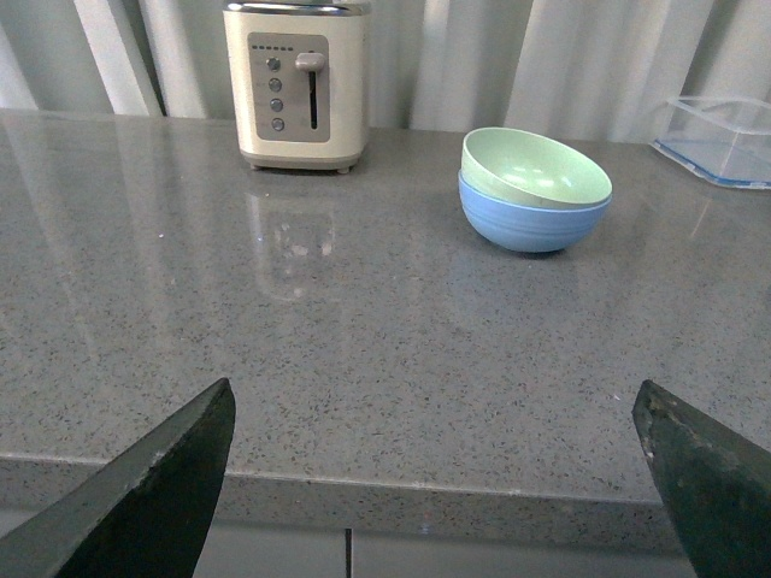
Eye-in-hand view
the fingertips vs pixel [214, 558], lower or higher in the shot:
higher
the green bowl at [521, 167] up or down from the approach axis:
down
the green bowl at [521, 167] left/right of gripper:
right
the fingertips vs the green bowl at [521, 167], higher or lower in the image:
lower
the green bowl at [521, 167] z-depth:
0.481 m
